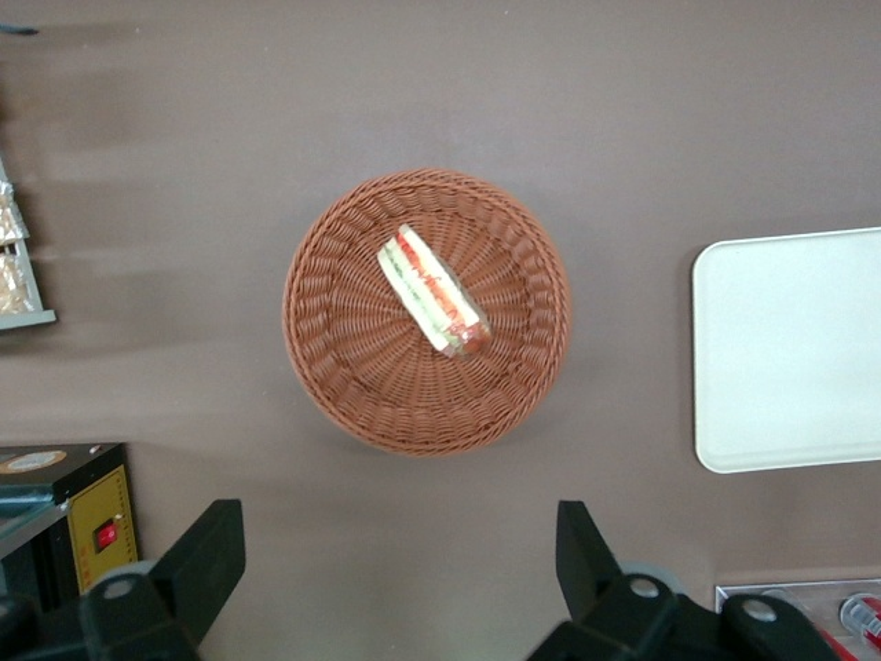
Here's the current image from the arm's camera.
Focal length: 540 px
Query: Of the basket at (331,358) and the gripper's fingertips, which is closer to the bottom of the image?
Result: the gripper's fingertips
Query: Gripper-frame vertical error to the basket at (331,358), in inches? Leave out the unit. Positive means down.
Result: 1.6
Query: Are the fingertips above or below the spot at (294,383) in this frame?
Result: below
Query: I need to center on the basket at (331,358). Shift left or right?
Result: left
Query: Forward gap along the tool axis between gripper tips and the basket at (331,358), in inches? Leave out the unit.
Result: 16.6
